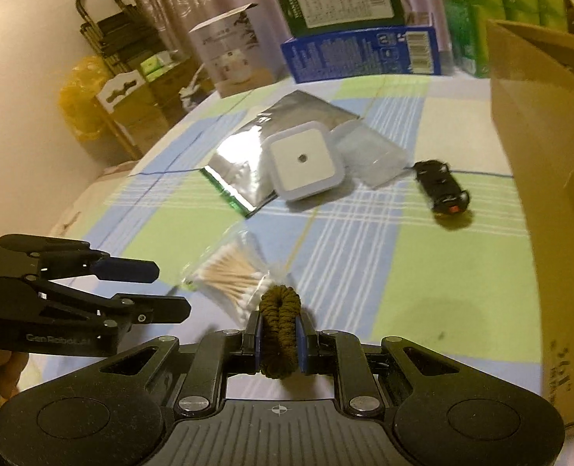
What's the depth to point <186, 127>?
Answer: Looks like 54.9 cm.
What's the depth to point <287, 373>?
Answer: Looks like 12.6 cm.
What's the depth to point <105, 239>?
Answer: Looks like 36.0 cm.
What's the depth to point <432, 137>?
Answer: Looks like 28.1 cm.
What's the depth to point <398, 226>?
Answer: Looks like 21.5 cm.
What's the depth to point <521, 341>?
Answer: Looks like 12.3 cm.
